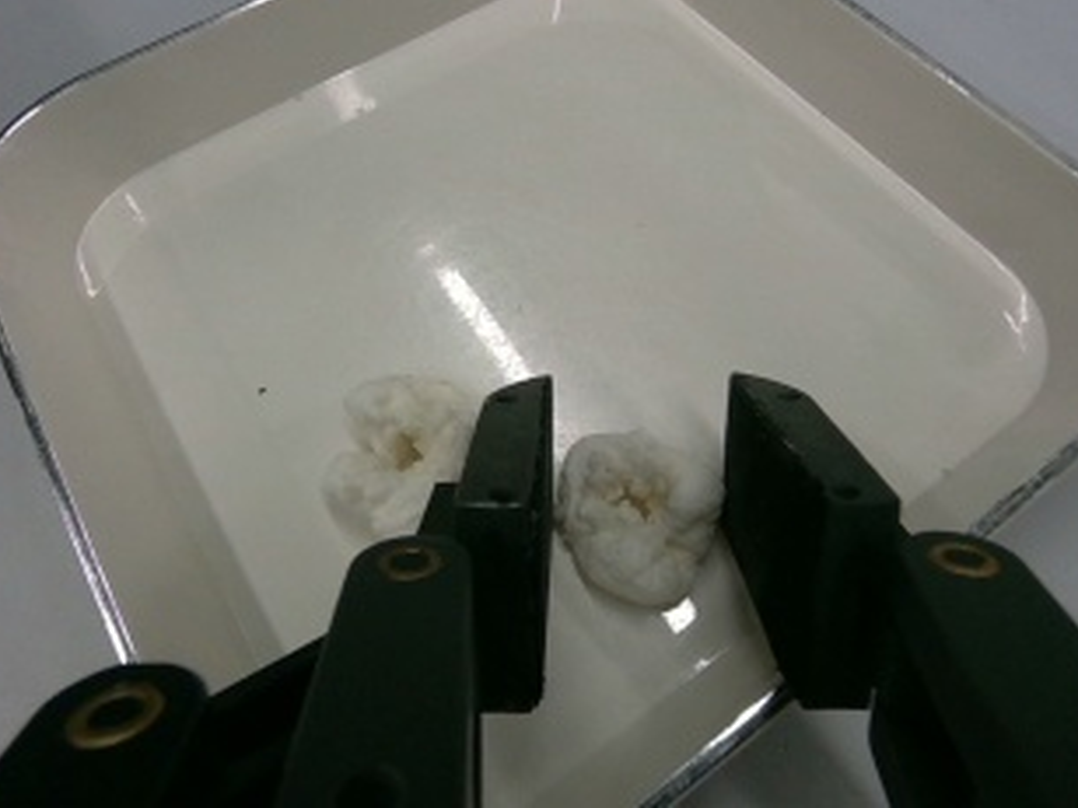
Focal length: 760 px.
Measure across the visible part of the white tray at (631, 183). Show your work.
True span ~ 16.2 cm
Edge pixels: (16, 380), (1073, 168)
Apparent span = sqrt((1073 - 16)**2 + (380 - 168)**2) = 1078 px
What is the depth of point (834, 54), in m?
0.142
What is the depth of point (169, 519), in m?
0.113
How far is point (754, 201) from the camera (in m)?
0.139
